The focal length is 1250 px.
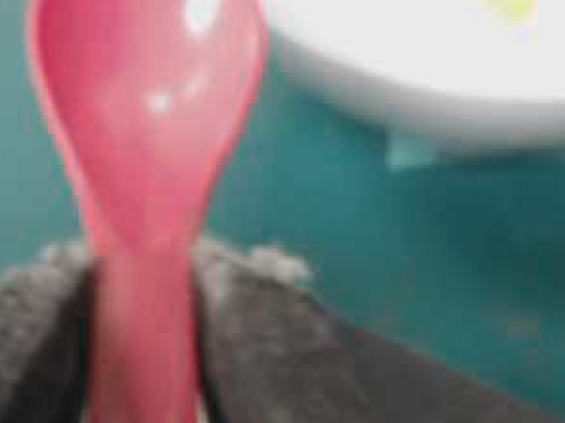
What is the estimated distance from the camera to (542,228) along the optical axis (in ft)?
1.01

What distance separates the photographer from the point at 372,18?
1.123 ft

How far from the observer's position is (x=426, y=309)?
294mm

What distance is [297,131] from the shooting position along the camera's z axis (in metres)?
0.33

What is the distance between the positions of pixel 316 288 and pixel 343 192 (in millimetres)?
31

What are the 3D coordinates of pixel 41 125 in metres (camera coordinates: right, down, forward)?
(-0.065, -0.023, 0.330)

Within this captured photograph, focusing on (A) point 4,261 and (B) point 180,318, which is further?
(A) point 4,261

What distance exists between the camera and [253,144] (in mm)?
325

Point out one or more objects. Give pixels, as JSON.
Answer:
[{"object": "spoon", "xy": [144, 90]}]

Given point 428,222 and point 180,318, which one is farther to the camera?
point 428,222

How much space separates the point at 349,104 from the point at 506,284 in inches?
2.41

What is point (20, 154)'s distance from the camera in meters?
0.32

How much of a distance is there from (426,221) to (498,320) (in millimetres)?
32

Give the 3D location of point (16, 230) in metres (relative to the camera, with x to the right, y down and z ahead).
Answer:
(-0.067, 0.005, 0.308)

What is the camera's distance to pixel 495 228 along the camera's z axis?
308mm

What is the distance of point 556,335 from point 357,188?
0.201ft

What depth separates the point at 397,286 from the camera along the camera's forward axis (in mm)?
298

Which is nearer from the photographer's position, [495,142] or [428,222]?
[495,142]
